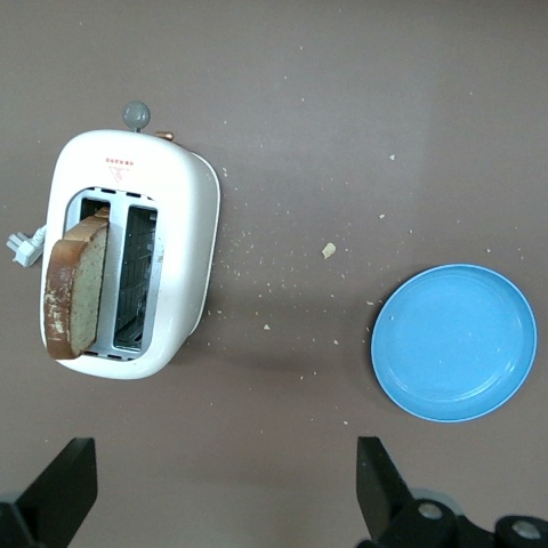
(1) Which vertical line of a 3x3 composition grid lies closer to the toaster: right or left?
A: right
B: left
Solution: B
(2) Would a rightward sideways sweep of the gripper, in the camera's view, be the direction that could clip the toaster?
A: yes
B: no
Solution: B
